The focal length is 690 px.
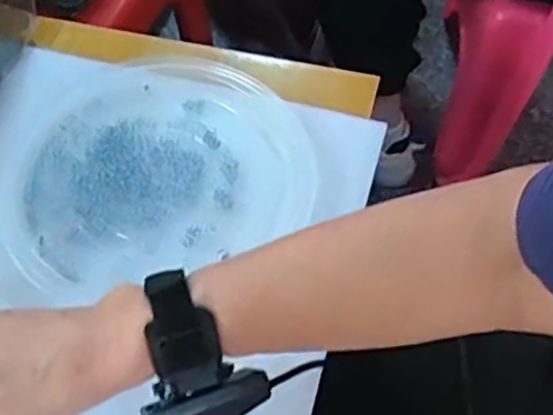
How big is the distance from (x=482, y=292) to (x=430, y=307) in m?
0.027

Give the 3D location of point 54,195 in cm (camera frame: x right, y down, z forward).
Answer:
(-17.8, -0.9, 53.3)

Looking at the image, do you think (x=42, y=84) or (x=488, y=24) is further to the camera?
(x=488, y=24)

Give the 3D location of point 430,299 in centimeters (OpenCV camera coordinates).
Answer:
(7.8, 4.7, 38.0)

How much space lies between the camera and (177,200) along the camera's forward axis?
21.03 inches

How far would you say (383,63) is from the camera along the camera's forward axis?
3.332 ft

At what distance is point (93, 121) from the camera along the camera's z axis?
575mm

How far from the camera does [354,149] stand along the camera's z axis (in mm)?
562

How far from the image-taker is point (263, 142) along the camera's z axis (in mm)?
567

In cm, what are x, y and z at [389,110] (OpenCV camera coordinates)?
(16.3, -14.4, 105.6)

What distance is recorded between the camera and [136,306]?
363 mm

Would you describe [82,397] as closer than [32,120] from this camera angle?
Yes

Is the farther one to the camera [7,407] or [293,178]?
[293,178]

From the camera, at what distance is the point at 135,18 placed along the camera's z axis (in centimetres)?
90.0

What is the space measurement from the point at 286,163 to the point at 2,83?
0.273 m

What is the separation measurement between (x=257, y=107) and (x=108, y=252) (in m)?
0.178

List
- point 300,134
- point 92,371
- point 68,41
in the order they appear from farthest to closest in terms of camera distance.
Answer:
1. point 68,41
2. point 300,134
3. point 92,371

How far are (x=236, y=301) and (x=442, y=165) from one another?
0.797 meters

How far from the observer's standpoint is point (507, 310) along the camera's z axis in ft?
1.250

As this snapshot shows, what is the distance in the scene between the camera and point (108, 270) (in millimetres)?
500

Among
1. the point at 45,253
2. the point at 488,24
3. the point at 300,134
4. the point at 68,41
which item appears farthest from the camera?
the point at 488,24

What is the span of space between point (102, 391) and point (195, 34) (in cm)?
65.8

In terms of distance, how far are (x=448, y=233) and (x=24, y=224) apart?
1.046ft
